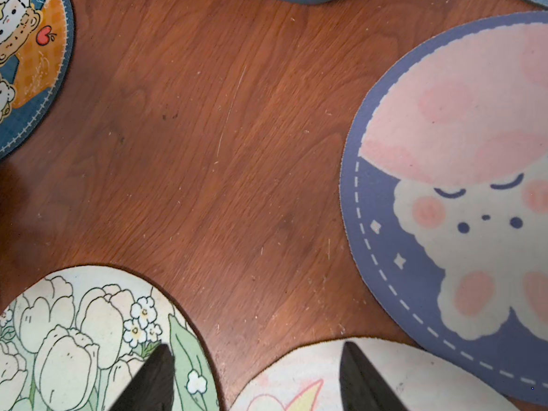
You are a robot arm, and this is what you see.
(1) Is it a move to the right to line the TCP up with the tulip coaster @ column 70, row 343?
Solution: nope
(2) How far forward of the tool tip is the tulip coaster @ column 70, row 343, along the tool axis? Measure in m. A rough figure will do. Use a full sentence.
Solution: Moving straight along its axis, the tool tip reaches the level of the tulip coaster @ column 70, row 343 after 0.07 m.
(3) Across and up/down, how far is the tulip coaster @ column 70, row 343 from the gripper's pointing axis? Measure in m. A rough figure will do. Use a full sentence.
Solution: To line the gripper up with the tulip coaster @ column 70, row 343 in its own frame, it should move 0.12 m left and 0.08 m down.
